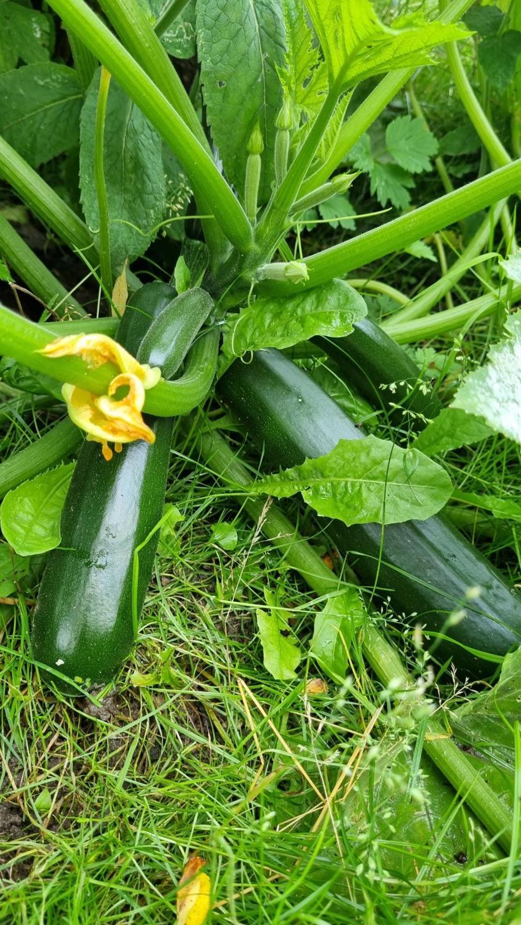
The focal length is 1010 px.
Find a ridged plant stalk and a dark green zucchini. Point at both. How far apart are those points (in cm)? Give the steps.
Ridged plant stalk: pixel (100, 181), depth: about 67.5 cm
Dark green zucchini: pixel (104, 538), depth: about 60.0 cm
Offset across the image: about 23.3 cm
Depth offset = 67.5 - 60.0 = 7.5 cm
Distance = sqrt(offset across the image^2 + depth offset^2) = sqrt(23.3^2 + 7.5^2) = 24.5 cm
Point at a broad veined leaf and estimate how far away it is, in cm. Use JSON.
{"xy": [364, 484], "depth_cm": 65.9}
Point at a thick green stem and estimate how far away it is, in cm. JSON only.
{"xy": [371, 634], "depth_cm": 66.5}
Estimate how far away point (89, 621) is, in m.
0.59
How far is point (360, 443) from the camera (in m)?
0.66
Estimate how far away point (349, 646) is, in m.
0.66
